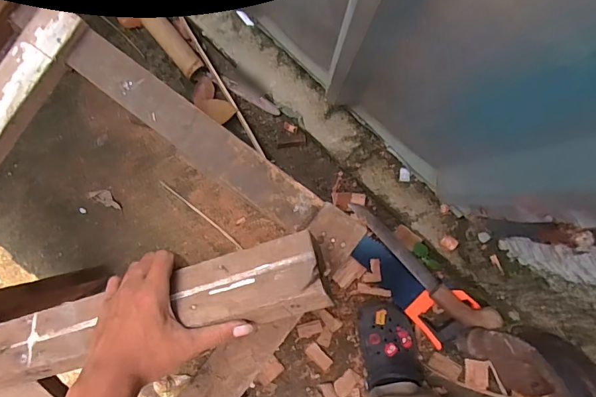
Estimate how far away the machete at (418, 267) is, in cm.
85.6
